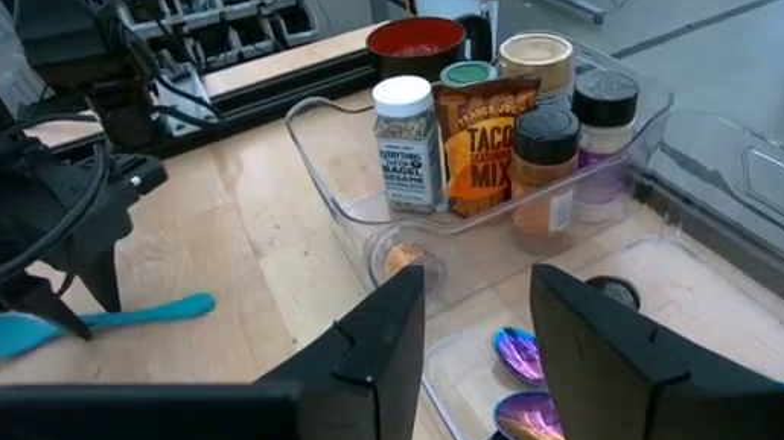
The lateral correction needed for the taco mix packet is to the right.
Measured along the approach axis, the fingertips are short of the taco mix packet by 25.9 centimeters.
